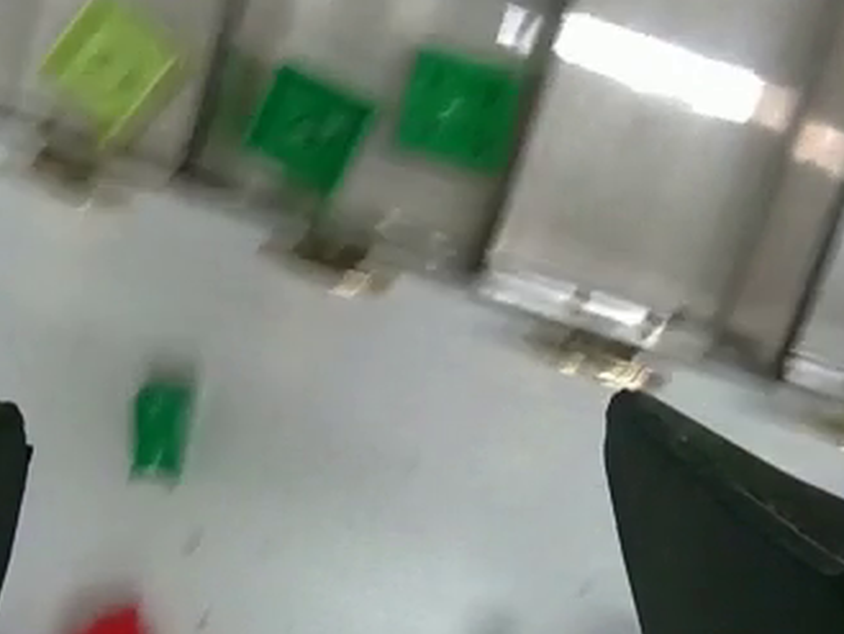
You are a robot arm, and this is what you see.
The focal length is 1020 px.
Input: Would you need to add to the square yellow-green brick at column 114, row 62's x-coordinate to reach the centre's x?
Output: yes
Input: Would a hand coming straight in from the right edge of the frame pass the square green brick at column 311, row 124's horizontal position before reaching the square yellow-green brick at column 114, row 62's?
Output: yes
